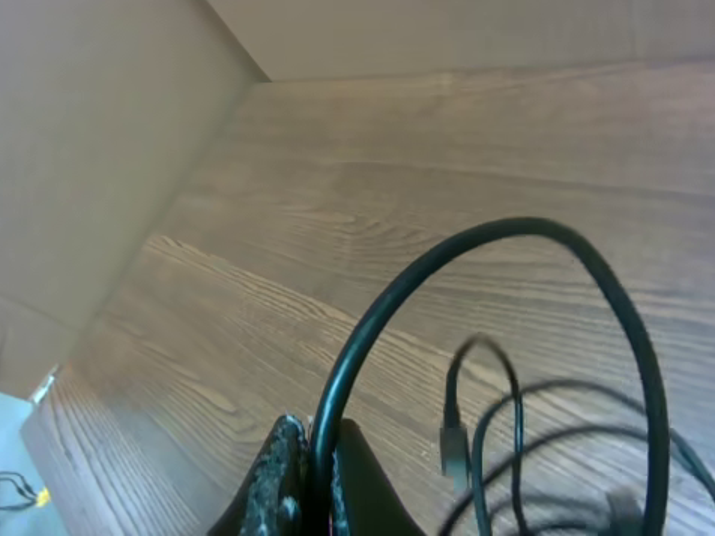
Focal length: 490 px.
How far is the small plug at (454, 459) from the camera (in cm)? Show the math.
True size ~ 4.9 cm
Edge pixels: (452, 426), (456, 486)
Size in pixels = sqrt((456 - 452)**2 + (486 - 426)**2) = 60 px
Depth = focal length * true size / size in pixels = 490 * 4.9 / 60 = 40.0 cm
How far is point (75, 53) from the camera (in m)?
0.795
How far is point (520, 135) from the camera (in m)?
0.561
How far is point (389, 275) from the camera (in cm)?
56.6
